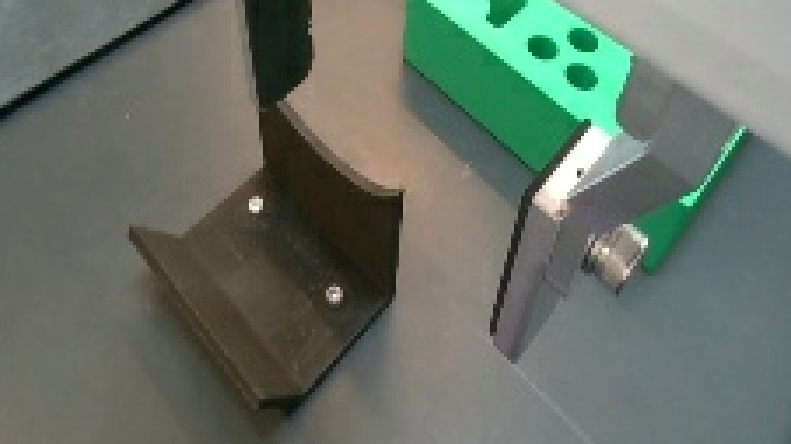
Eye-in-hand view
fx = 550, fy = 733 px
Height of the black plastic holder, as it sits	0.06 metres.
